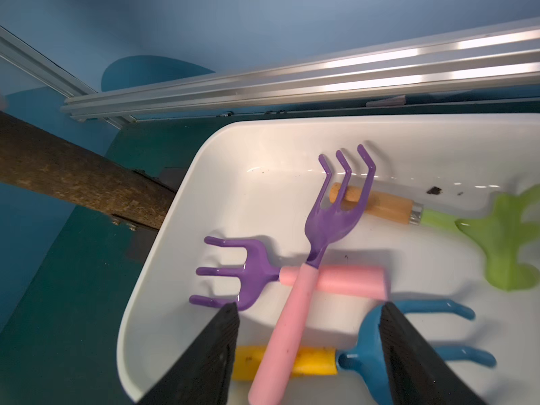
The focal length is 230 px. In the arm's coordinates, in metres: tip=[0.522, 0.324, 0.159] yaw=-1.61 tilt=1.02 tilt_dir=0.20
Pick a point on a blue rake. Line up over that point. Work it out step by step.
Blue rake: at (359, 354)
Going straight down, the gripper lands at: (357, 330)
Error right in the image ≈ 0.002 m
Error up in the image ≈ -0.016 m
Image right, in the arm's axes = (cos(yaw), sin(yaw)) = (cos(-1.61), sin(-1.61)) = (-0.039, -0.999)
Image up, in the arm's axes = (-sin(yaw), cos(yaw)) = (0.999, -0.039)
Move = error right × image right + error up × image up = 0.002 × (-0.039, -0.999) + (-0.016) × (0.999, -0.039) = (-0.016, -0.001) m
Goal = tip + move = (0.522, 0.324) + (-0.016, -0.001) = (0.506, 0.323) m
Distance to move = √((-0.016)² + (-0.001)²) = 0.016 m
Lined up to begin with (within 0.02 m)? 0.016 < 0.02, so yes
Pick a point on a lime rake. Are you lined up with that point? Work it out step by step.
Lime rake: at (505, 240)
Going straight down, the gripper lands at: (357, 330)
Error right in the image ≈ 0.128 m
Error up in the image ≈ 0.059 m
Image right, in the arm's axes = (cos(yaw), sin(yaw)) = (cos(-1.61), sin(-1.61)) = (-0.039, -0.999)
Image up, in the arm's axes = (-sin(yaw), cos(yaw)) = (0.999, -0.039)
Move = error right × image right + error up × image up = 0.128 × (-0.039, -0.999) + 0.059 × (0.999, -0.039) = (0.054, -0.130) m
Goal = tip + move = (0.522, 0.324) + (0.054, -0.130) = (0.576, 0.194) m
Distance to move = √(0.054² + (-0.130)²) = 0.141 m
Lined up (within 0.02 m)? 0.141 ≥ 0.02, so no
